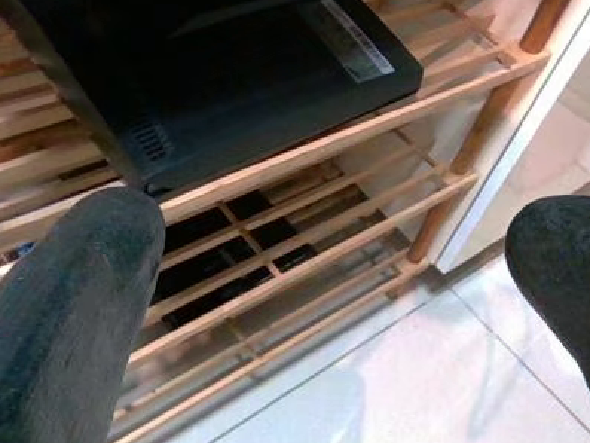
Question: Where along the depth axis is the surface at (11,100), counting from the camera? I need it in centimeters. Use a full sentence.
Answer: Along the camera's viewing axis, the surface at (11,100) is 46.0 centimeters out.

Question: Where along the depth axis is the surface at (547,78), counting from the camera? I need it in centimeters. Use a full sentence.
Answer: Along the camera's viewing axis, the surface at (547,78) is 61.6 centimeters out.

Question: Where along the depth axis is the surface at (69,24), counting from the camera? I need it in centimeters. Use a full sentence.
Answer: Along the camera's viewing axis, the surface at (69,24) is 42.6 centimeters out.

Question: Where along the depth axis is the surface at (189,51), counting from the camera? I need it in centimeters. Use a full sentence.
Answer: Along the camera's viewing axis, the surface at (189,51) is 42.6 centimeters out.

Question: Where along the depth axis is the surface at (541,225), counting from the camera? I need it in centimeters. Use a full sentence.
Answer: Along the camera's viewing axis, the surface at (541,225) is 9.1 centimeters out.

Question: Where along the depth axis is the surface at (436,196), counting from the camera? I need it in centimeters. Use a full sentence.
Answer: Along the camera's viewing axis, the surface at (436,196) is 71.5 centimeters out.

